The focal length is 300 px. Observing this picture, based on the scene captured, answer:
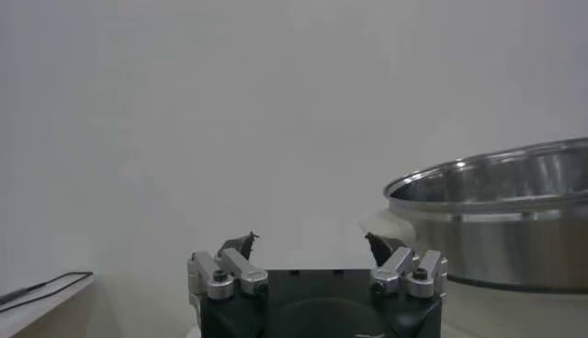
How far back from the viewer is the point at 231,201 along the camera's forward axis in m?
0.619

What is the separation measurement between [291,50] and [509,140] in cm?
51.2

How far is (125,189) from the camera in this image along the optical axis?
1.950 ft

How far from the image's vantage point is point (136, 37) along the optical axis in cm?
55.8

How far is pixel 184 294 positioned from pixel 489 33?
84.7cm

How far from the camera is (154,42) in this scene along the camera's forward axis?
1.847 feet

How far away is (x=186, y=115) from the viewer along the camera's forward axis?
1.926ft

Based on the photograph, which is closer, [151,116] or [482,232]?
[482,232]

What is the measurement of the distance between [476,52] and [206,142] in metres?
0.594

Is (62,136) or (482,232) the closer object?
(482,232)

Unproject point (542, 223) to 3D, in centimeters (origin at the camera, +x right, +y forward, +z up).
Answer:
(17.9, 21.6, -3.6)

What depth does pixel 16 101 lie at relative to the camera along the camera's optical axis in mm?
552

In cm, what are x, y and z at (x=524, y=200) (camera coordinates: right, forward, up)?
(16.8, 21.9, -1.9)

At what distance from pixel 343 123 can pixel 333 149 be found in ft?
0.184

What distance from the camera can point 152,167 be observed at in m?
0.594

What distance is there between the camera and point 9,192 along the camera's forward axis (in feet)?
1.877

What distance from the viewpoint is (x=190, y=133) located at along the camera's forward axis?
592 millimetres

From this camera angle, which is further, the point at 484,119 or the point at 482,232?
the point at 484,119

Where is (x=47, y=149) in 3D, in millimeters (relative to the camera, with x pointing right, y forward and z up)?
(-468, 569, 47)

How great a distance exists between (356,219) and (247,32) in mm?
432

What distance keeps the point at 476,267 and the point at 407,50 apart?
19.88 inches
